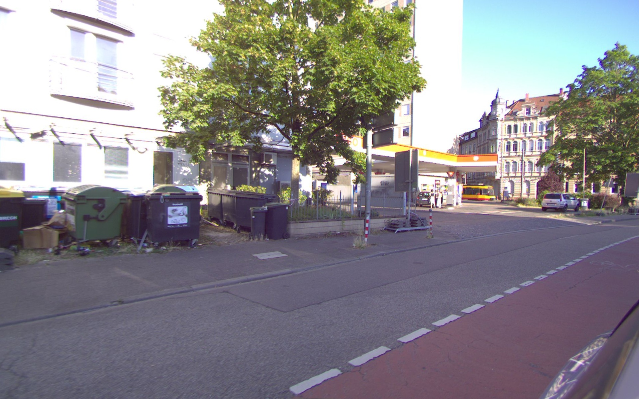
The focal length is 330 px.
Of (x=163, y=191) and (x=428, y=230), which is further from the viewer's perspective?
(x=428, y=230)

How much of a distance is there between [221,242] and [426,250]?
18.4ft

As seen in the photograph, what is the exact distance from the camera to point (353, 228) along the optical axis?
1173cm

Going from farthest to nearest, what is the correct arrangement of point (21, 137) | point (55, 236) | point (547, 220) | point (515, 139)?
point (515, 139) → point (547, 220) → point (21, 137) → point (55, 236)

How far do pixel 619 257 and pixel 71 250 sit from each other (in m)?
13.0

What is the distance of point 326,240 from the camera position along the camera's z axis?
9837 mm

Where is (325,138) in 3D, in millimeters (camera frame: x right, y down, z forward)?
(388, -2095, 12655)

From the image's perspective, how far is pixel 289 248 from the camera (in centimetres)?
864

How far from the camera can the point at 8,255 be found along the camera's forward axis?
19.2 ft

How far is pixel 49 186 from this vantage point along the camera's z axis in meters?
9.67

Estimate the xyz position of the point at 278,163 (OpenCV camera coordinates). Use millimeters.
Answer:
(-1958, -1649, 17759)

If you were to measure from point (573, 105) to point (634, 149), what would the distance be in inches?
271

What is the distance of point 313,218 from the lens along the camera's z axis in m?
10.8

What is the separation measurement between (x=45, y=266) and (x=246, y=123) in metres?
8.64

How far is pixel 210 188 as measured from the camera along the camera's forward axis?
42.1 feet

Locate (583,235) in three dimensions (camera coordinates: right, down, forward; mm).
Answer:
(10254, 1473, 12617)

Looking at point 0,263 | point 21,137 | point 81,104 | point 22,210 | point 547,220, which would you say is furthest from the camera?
point 547,220

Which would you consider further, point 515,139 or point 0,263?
point 515,139

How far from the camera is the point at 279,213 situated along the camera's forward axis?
9847 millimetres

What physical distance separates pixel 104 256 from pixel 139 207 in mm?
1520

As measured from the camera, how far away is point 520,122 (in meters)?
69.4

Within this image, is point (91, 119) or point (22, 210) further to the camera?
point (91, 119)

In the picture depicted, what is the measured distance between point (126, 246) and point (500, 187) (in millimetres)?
78456
